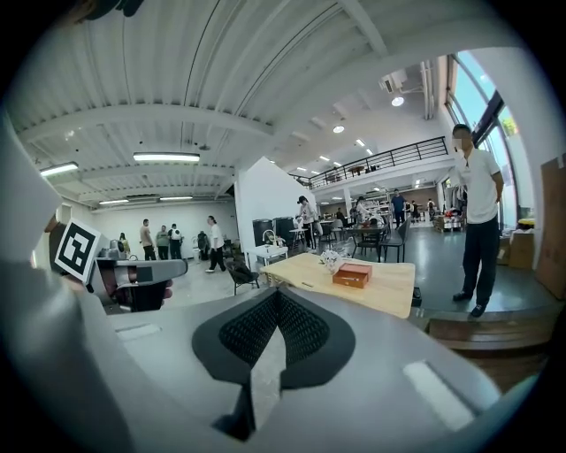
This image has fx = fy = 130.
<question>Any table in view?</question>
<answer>Yes</answer>
